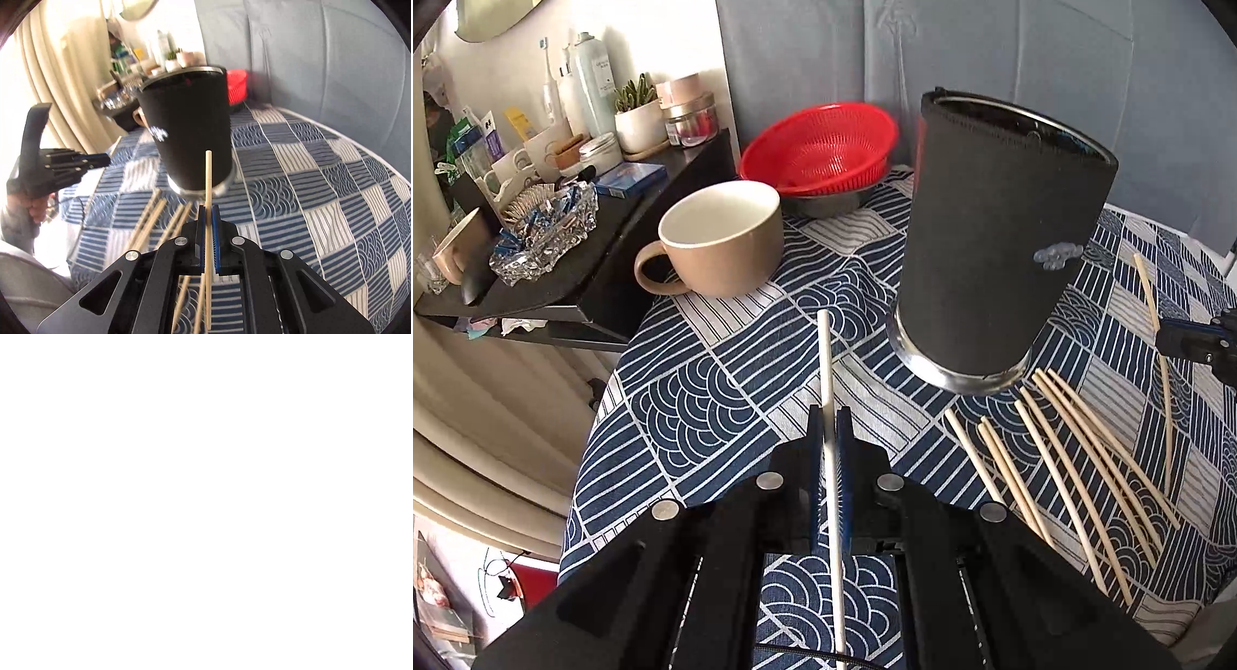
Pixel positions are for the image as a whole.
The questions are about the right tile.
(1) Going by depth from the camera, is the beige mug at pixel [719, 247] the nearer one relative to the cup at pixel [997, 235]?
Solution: no
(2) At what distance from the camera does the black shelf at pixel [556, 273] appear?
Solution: I'd estimate 20.0 centimeters.
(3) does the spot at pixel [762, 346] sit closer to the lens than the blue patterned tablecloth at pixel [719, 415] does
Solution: no
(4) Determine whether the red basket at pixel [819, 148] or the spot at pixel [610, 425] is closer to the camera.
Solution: The spot at pixel [610, 425] is nearer the lens.
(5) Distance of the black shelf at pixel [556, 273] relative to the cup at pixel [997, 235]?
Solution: Best guess: 29.7 centimeters.
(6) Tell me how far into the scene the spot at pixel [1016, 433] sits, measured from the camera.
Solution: 18.5 centimeters.
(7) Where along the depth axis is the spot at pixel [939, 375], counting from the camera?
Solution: 21.0 centimeters from the camera.
